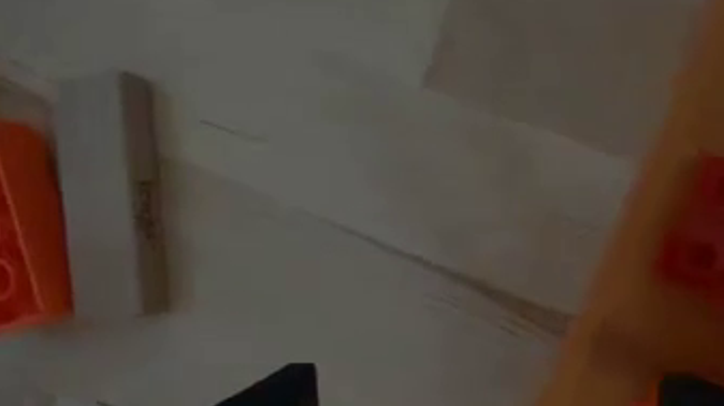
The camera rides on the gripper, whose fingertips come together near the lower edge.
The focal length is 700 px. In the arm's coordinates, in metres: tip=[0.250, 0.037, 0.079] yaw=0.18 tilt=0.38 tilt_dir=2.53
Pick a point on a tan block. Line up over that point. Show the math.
Tan block: pixel (134, 190)
Going straight down, the gripper lands at: (553, 308)
Gap right in the picture ≈ -0.127 m
Gap up in the picture ≈ 0.033 m
Picture right, in the arm's axes = (cos(yaw), sin(yaw)) = (cos(0.18), sin(0.18)) = (0.984, 0.179)
Picture up, in the arm's axes = (-sin(yaw), cos(yaw)) = (-0.179, 0.984)
Move = gap right × picture right + gap up × picture up = -0.127 × (0.984, 0.179) + 0.033 × (-0.179, 0.984) = (-0.131, 0.010) m
Target = tip + move = (0.250, 0.037) + (-0.131, 0.010) = (0.119, 0.047) m
Distance to move = √((-0.131)² + 0.010²) = 0.131 m
Lined up before moving (within 0.02 m)? 0.131 ≥ 0.02, so no
